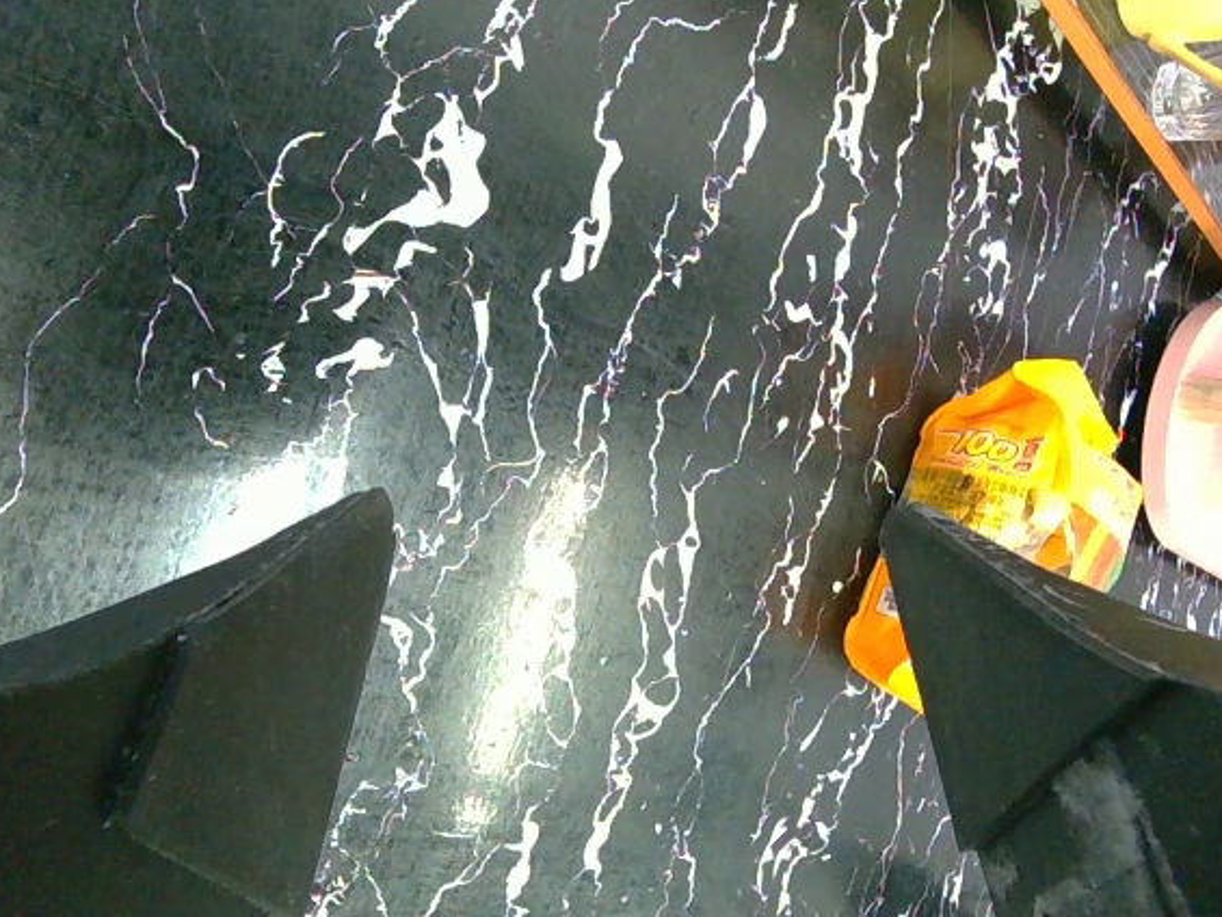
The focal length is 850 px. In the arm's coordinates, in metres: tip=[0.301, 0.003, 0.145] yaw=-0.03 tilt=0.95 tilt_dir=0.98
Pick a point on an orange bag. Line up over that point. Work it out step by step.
Orange bag: pixel (1008, 509)
Where the gripper would land: (379, 428)
Gap right in the image ≈ 0.261 m
Gap up in the image ≈ -0.047 m
Image right, in the arm's axes = (cos(yaw), sin(yaw)) = (cos(-0.03), sin(-0.03)) = (1.000, -0.030)
Image up, in the arm's axes = (-sin(yaw), cos(yaw)) = (0.030, 1.000)
Move = gap right × image right + gap up × image up = 0.261 × (1.000, -0.030) + (-0.047) × (0.030, 1.000) = (0.260, -0.055) m
Target = tip + move = (0.301, 0.003) + (0.260, -0.055) = (0.561, -0.052) m
Distance to move = √(0.260² + (-0.055)²) = 0.266 m
Lined up before the move (within 0.02 m)? 0.266 ≥ 0.02, so no
